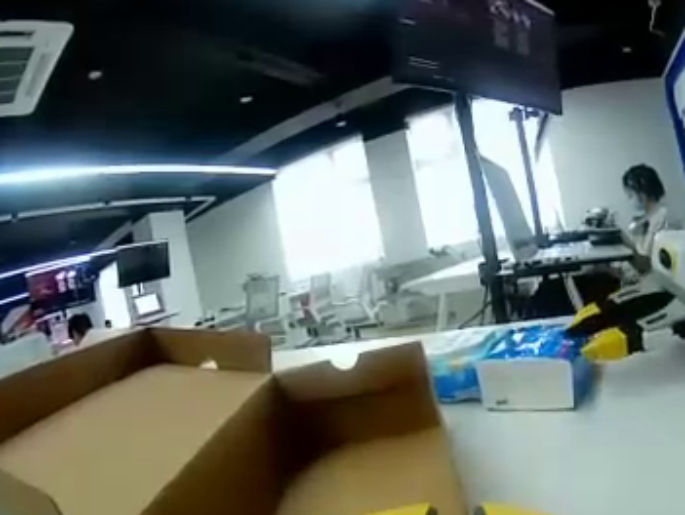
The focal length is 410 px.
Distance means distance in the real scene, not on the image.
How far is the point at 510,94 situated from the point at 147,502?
1.009m

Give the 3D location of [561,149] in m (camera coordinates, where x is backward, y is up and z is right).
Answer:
(-3.800, 1.232, 2.208)

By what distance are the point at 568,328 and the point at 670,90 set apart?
14.403ft

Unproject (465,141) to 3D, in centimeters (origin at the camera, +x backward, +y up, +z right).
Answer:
(-92.6, 28.4, 27.8)

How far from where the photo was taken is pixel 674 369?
321 millimetres

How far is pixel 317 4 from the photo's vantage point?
2.643m

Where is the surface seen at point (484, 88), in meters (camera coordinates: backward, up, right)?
(-0.844, 0.396, 0.297)

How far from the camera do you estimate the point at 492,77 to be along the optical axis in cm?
84.9

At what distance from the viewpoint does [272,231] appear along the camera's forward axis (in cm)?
573.6

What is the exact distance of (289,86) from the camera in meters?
3.869

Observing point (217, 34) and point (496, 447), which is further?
point (217, 34)

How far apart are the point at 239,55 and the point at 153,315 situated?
2.275 meters

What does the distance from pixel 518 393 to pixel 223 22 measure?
303.7 cm

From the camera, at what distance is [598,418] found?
0.290 meters

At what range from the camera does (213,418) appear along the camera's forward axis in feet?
0.884

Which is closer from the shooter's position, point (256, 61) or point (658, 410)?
point (658, 410)

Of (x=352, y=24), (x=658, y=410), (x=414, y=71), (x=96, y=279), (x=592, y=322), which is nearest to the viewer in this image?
(x=658, y=410)

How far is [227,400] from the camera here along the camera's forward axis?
1.006ft

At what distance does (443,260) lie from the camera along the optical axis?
173.85 inches

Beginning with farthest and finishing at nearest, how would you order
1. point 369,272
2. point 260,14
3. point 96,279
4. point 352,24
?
point 96,279, point 369,272, point 352,24, point 260,14

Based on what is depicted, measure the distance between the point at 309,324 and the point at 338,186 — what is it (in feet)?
6.106

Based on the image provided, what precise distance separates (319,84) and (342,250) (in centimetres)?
212.1

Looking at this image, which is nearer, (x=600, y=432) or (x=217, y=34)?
(x=600, y=432)
